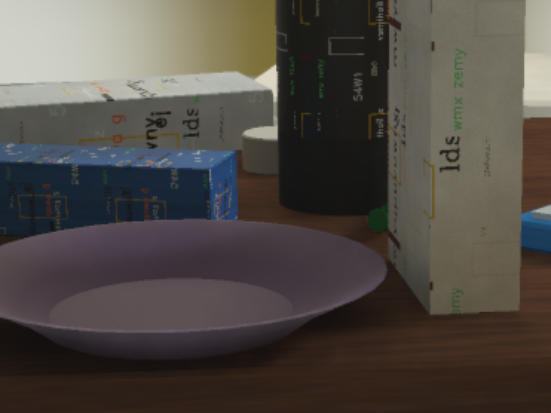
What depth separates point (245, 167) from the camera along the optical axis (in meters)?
0.998

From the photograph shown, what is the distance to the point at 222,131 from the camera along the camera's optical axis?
105.4 centimetres

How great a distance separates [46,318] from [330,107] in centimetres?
23.6

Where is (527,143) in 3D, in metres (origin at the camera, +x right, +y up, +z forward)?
(0.157, 0.039, 1.070)

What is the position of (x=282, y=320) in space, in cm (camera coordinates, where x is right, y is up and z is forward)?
(0.3, -4.2, 62.9)

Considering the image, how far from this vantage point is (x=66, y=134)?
102.6cm

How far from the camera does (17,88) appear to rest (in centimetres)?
108.1

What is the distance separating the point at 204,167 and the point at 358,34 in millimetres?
109

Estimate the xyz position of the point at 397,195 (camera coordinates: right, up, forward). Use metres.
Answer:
(0.055, 0.005, 0.768)

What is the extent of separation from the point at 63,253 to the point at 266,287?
0.306 ft

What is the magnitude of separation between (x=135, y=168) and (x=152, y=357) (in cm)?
19.3

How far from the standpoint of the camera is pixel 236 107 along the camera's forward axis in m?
1.054

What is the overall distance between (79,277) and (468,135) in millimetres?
182

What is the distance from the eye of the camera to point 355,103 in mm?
872

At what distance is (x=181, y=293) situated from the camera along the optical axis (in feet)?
2.401

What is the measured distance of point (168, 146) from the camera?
41.20 inches

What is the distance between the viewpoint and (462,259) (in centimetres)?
70.2
